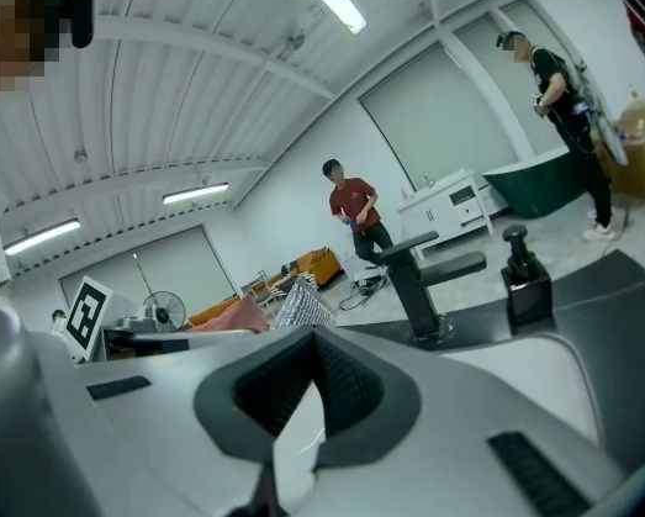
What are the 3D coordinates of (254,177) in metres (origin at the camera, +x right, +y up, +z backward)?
(-1.513, 1.802, -3.752)

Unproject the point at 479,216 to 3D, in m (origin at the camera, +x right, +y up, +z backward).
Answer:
(1.786, 0.429, -1.747)

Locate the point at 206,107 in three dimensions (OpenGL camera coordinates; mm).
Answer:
(-1294, 1658, -1467)

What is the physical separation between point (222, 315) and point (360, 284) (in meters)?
1.644

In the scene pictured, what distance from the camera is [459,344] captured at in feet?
0.841

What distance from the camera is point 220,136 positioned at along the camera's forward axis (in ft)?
6.714

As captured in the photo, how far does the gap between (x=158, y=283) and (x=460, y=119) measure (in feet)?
19.592

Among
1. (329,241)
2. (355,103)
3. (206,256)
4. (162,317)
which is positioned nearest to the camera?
(162,317)

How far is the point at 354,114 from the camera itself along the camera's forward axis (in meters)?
2.389

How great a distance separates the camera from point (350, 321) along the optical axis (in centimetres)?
198.2

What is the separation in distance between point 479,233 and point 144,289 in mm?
5710

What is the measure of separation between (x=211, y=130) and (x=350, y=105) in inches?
83.16

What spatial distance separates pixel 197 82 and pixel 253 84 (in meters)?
0.640

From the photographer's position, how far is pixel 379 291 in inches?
86.69

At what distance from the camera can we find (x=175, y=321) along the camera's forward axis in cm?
271.5

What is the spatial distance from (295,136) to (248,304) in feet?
9.580

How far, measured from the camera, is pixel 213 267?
413.5 cm

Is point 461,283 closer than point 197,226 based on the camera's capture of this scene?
Yes

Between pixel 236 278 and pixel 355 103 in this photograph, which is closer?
pixel 355 103

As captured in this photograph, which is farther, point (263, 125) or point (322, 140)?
point (322, 140)

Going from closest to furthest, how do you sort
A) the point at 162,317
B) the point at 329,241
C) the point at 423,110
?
the point at 162,317 < the point at 423,110 < the point at 329,241

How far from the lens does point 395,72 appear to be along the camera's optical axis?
6.037ft

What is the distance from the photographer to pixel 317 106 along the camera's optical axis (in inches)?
94.40
